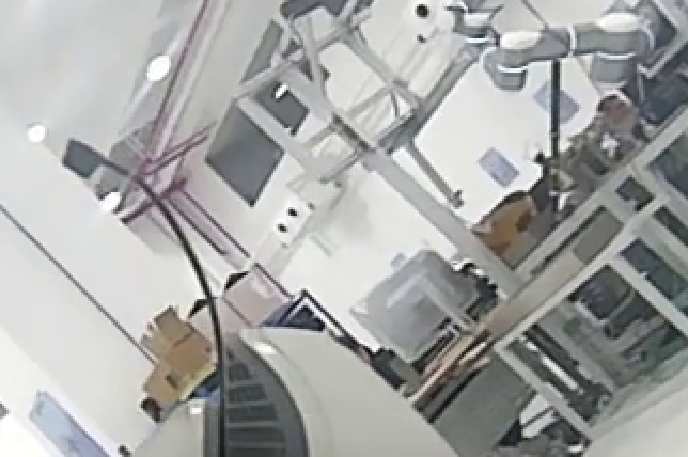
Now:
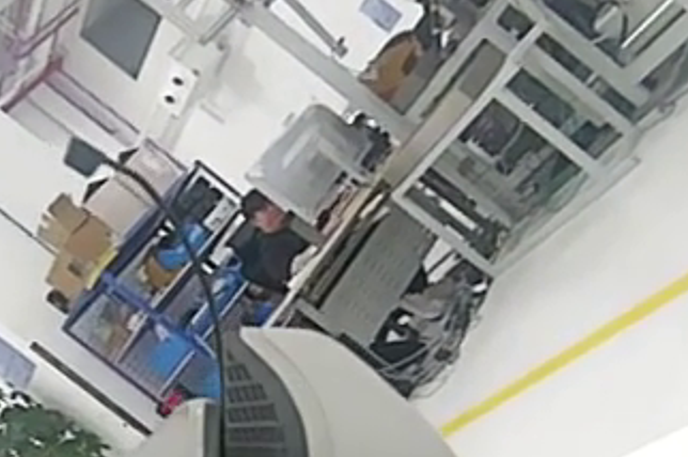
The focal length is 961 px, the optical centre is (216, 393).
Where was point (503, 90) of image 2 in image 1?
[616, 257]
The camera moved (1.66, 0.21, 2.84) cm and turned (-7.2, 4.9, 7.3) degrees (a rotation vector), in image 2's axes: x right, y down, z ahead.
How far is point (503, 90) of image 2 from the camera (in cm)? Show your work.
Same point in image 1: (616, 257)
Lens distortion: small
Corrected for the turn = (616, 257) rotated by (7.2, -4.9, -7.3) degrees = (505, 92)
Disparity in x = 505 − 503 = 2 px, too small to triangulate
Depth ≈ 392.9 cm
